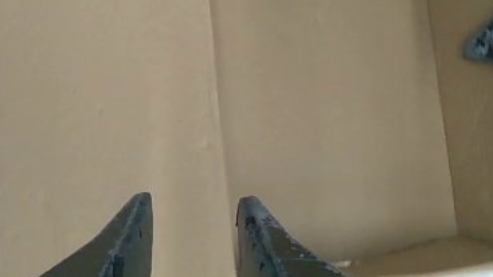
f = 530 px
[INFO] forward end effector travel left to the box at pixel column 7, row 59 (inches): 5.5
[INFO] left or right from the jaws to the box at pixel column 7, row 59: left
